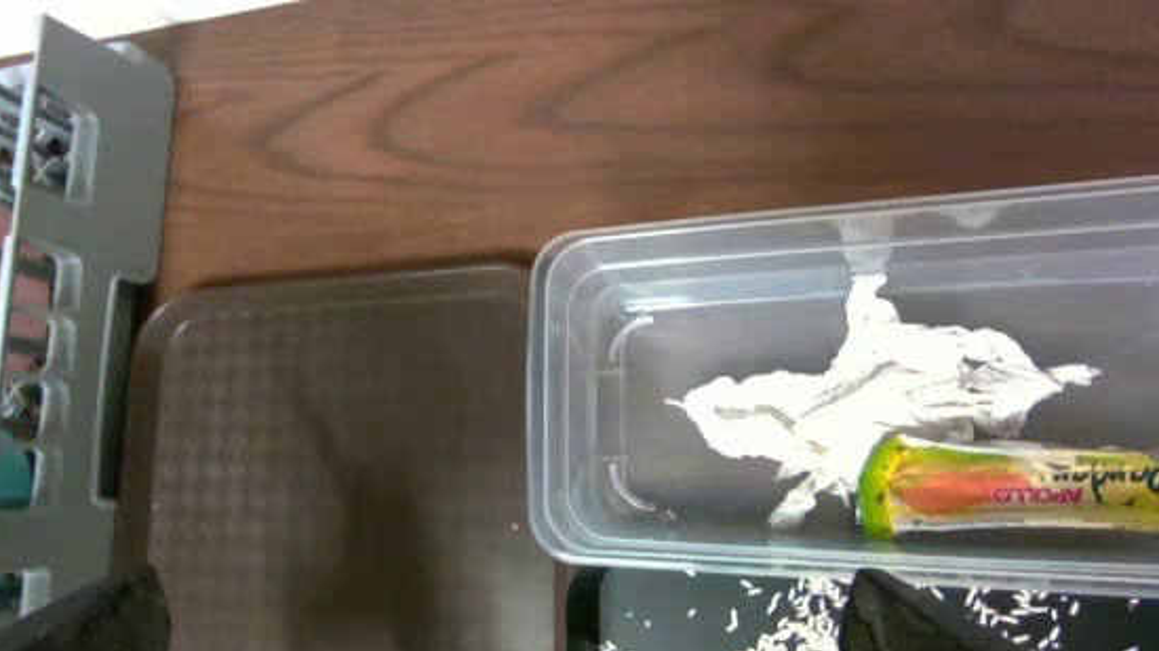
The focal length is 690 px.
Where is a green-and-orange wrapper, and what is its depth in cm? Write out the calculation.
Position in the image: (934, 485)
Edges: (1016, 443), (1016, 525)
Size in pixels = 525 − 443 = 82 px
True size ≈ 3.4 cm
Distance = focal length × true size / size in pixels = 690 × 3.4 / 82 = 28.6 cm
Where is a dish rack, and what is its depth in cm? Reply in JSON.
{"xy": [41, 135], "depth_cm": 41.2}
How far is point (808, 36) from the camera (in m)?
0.36
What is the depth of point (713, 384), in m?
0.33
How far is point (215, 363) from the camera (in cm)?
44.8
